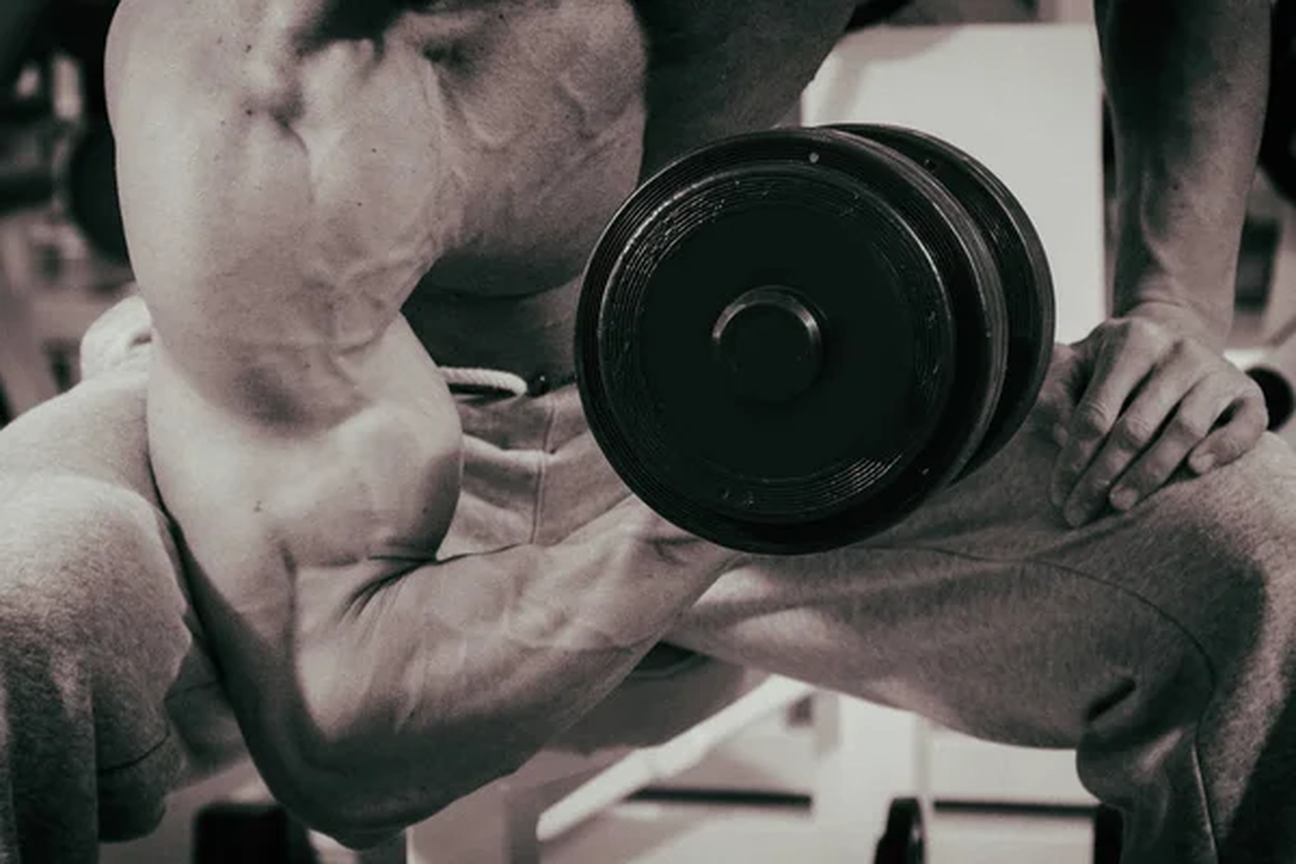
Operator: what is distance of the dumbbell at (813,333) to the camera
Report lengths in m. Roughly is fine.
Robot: 1.5
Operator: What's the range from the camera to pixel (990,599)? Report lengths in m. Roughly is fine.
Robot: 1.7
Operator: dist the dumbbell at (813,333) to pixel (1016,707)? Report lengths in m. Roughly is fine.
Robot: 0.4
